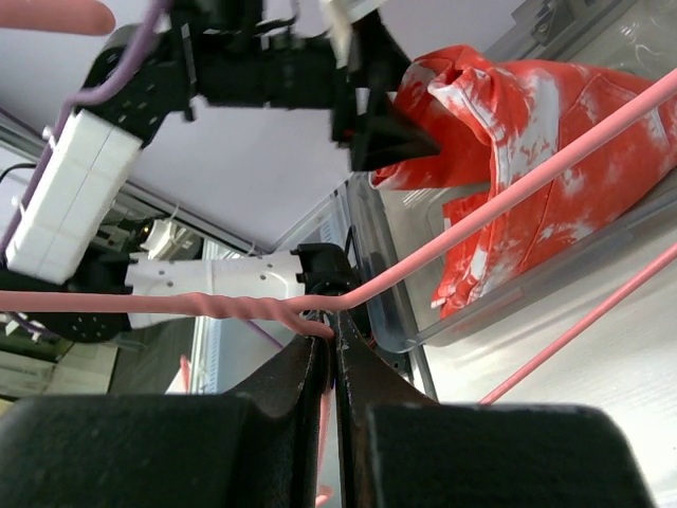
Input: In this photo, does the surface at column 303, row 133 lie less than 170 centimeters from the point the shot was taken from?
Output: yes
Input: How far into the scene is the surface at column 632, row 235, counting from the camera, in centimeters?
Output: 37.8 centimeters
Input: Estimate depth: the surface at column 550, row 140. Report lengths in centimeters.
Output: 29.4 centimeters
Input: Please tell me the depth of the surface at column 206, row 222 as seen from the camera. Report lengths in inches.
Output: 32.4 inches
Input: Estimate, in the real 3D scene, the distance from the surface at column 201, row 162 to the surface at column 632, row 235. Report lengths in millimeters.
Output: 629 millimeters
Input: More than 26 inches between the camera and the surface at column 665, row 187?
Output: no
